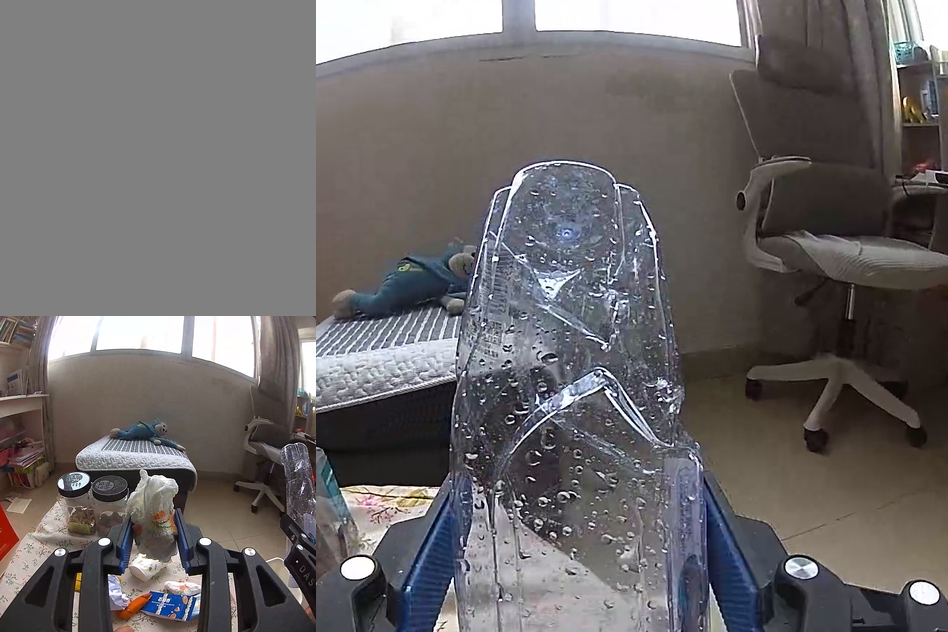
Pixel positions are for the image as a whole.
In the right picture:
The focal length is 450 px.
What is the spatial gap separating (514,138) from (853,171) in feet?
3.204

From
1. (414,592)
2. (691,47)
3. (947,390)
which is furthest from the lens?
(947,390)

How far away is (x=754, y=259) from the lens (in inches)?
48.20

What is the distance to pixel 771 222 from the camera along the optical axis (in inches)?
46.08

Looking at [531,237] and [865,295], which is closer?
[531,237]

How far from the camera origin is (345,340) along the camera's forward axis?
27.21 inches

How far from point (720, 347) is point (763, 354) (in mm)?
164

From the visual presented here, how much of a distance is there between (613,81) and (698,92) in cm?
26.2

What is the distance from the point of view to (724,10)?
1.219 metres

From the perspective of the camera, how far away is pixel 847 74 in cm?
123.4

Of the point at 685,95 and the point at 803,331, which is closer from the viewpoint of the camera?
the point at 685,95

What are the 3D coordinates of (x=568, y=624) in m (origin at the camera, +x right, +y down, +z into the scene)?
(-0.011, 0.059, 0.070)

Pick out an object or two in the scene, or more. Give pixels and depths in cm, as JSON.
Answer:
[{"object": "crushed plastic bottle", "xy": [576, 449], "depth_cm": 9.2}]

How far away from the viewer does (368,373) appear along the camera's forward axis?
580mm

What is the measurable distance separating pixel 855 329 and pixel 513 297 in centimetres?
125.9

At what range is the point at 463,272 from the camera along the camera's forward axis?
35.62 inches

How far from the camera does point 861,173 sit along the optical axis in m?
1.178

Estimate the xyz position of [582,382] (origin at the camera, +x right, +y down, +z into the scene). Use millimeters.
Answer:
(-11, 15, 101)
